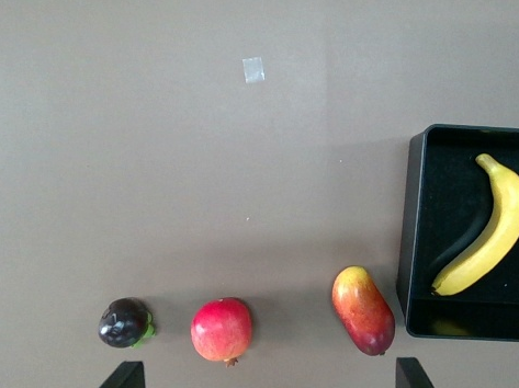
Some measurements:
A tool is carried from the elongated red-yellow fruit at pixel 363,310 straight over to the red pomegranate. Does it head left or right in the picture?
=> Left.
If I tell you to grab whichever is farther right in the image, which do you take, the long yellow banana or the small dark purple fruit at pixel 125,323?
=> The long yellow banana.
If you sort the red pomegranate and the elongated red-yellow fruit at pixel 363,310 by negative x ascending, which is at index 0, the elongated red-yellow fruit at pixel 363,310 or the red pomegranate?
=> The elongated red-yellow fruit.
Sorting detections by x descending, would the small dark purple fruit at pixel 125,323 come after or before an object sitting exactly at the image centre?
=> After.
